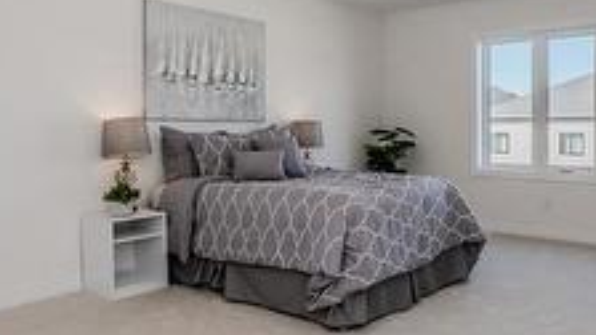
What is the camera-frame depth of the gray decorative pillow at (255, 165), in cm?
448.4
